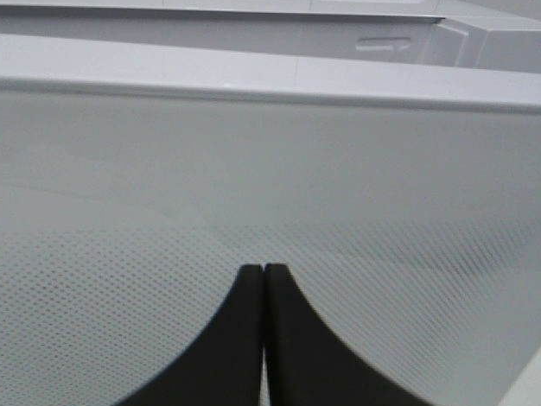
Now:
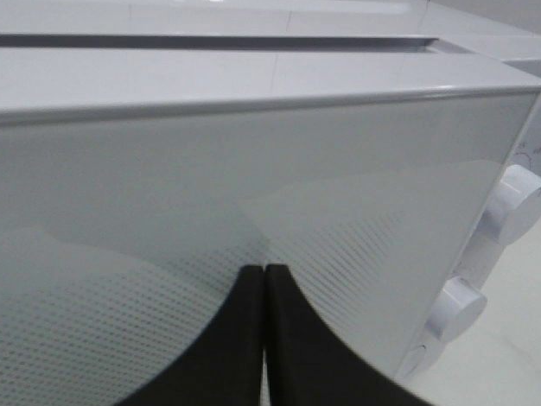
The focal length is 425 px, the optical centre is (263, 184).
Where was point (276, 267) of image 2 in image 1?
on the gripper
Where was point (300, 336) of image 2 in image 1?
on the gripper
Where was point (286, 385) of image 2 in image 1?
on the gripper
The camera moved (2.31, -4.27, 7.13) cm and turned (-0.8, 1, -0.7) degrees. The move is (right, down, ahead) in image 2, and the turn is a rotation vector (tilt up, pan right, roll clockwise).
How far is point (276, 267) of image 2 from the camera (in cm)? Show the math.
Match in image 1: it moves with the camera, so can't triangulate
Depth by eye ≈ 11.3 cm
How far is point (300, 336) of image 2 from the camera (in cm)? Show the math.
Match in image 1: it moves with the camera, so can't triangulate
Depth by eye ≈ 8.1 cm
